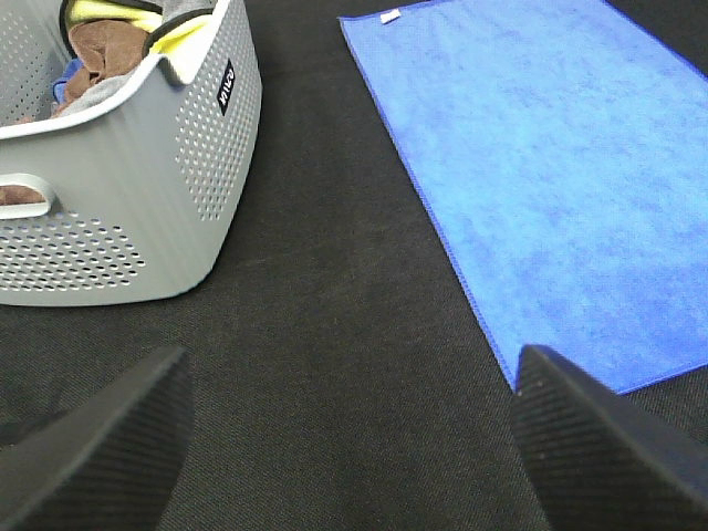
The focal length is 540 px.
1. whether the towel @ 526,318 is farther from the viewer than the spot at 387,55
1: Yes
2: No
2
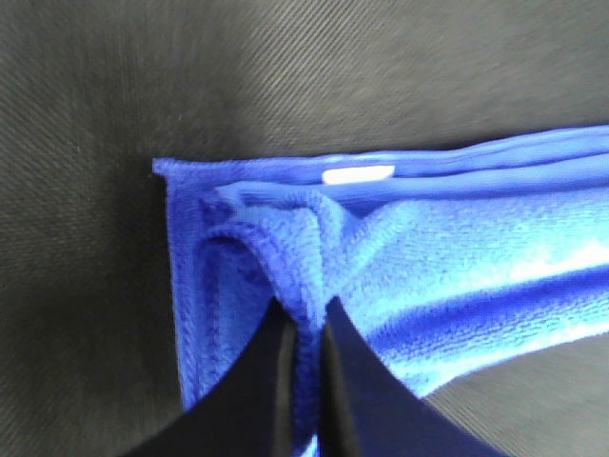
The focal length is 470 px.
2. whether the spot at 539,228 is farther from the viewer than the spot at 213,288
1: Yes
2: No
1
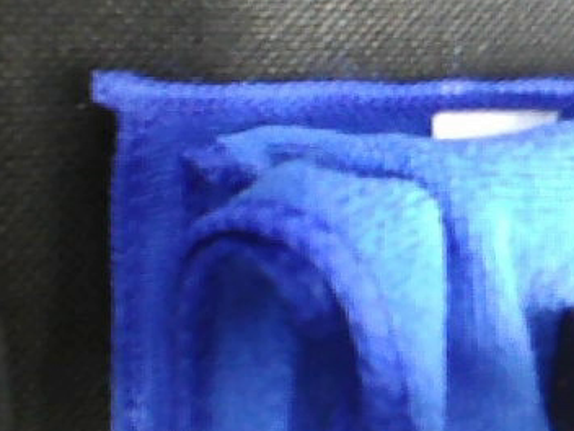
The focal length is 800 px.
3. whether the spot at 524,75 is farther from the viewer than the spot at 4,190
1: Yes
2: No
1
